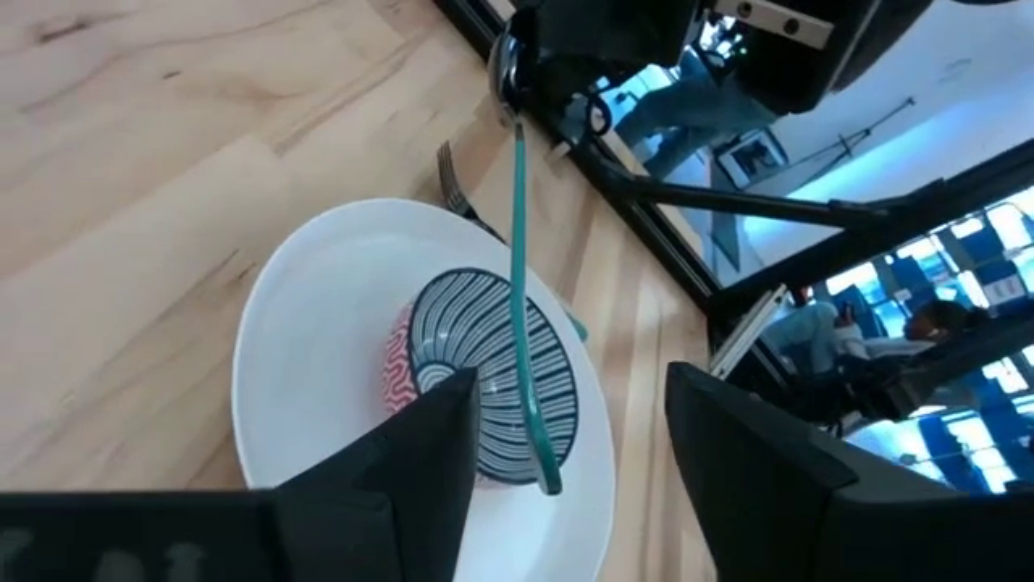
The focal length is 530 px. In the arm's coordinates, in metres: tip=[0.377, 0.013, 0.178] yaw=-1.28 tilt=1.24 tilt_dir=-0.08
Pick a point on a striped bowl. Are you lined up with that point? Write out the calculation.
Striped bowl: at (449, 330)
Going straight down, the gripper lands at: (221, 560)
Error right in the picture ≈ 0.069 m
Error up in the picture ≈ 0.132 m
Picture right, in the arm's axes = (cos(yaw), sin(yaw)) = (cos(-1.28), sin(-1.28)) = (0.287, -0.958)
Picture up, in the arm's axes = (-sin(yaw), cos(yaw)) = (0.958, 0.287)
Move = error right · picture right + error up · picture up = 0.069 · (0.287, -0.958) + 0.132 · (0.958, 0.287) = (0.146, -0.028) m
Target = tip + move = (0.377, 0.013) + (0.146, -0.028) = (0.523, -0.015) m
Distance to move = √(0.146² + (-0.028)²) = 0.149 m
Lined up (within 0.02 m)? 0.149 ≥ 0.02, so no
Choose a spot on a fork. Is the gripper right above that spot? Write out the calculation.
Fork: at (458, 194)
Going straight down, the gripper lands at: (221, 560)
Error right in the picture ≈ 0.073 m
Error up in the picture ≈ 0.278 m
Picture right, in the arm's axes = (cos(yaw), sin(yaw)) = (cos(-1.28), sin(-1.28)) = (0.287, -0.958)
Picture up, in the arm's axes = (-sin(yaw), cos(yaw)) = (0.958, 0.287)
Move = error right · picture right + error up · picture up = 0.073 · (0.287, -0.958) + 0.278 · (0.958, 0.287) = (0.287, 0.010) m
Target = tip + move = (0.377, 0.013) + (0.287, 0.010) = (0.664, 0.023) m
Distance to move = √(0.287² + 0.010²) = 0.287 m
Lined up (within 0.02 m)? 0.287 ≥ 0.02, so no
